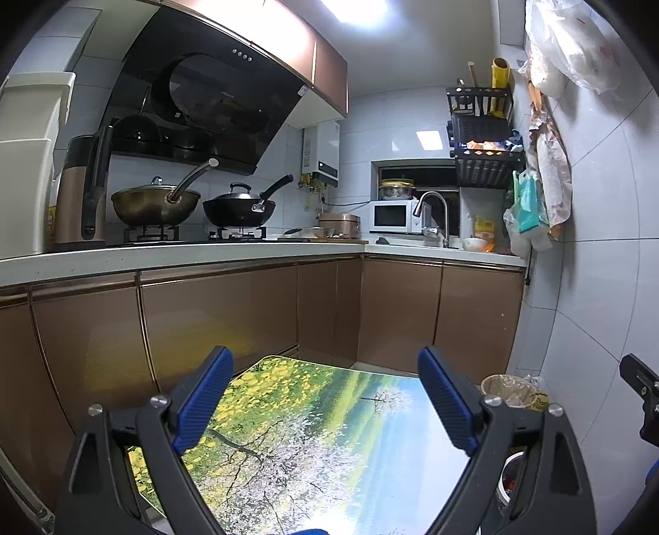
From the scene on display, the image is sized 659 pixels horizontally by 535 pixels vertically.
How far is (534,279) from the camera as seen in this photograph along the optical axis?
83.4 centimetres

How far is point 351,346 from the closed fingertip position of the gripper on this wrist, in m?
1.35

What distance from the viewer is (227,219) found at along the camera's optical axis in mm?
944

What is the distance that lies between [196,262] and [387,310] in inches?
42.93

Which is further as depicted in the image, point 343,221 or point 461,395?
point 343,221

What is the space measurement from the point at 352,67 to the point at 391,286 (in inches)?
65.94

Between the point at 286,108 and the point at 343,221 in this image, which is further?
the point at 343,221

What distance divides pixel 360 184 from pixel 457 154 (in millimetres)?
987

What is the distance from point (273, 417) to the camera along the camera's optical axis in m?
0.47

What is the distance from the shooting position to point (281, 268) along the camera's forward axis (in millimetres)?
832

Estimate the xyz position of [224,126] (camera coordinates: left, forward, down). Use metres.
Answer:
(0.433, 0.880, -0.646)

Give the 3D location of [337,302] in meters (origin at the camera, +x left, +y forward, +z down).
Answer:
(-0.054, 1.206, 0.123)

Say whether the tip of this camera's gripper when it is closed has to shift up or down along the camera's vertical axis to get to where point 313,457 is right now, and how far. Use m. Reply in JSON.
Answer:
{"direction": "down", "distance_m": 0.281}

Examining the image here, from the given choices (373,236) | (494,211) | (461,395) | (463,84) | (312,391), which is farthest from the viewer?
(373,236)

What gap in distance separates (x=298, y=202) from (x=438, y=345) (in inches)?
52.45

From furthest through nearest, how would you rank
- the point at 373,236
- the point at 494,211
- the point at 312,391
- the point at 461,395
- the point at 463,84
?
the point at 373,236 > the point at 494,211 > the point at 463,84 > the point at 312,391 > the point at 461,395

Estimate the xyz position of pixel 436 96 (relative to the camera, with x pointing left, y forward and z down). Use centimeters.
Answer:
(-90.5, 153.6, -147.6)

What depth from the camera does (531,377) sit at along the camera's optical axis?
0.82m

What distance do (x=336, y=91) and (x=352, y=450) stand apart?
1.73m

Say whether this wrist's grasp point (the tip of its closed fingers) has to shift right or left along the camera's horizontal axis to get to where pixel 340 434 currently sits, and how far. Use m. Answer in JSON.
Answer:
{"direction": "right", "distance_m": 0.029}

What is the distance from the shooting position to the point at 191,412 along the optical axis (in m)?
0.07

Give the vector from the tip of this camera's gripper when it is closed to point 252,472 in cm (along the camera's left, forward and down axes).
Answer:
(12.0, 18.0, 28.7)

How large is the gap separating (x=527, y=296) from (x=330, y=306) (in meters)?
0.96

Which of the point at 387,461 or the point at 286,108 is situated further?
the point at 286,108

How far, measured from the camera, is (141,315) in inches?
16.98

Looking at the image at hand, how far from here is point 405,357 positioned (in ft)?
4.45

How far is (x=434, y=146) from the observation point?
1632 millimetres
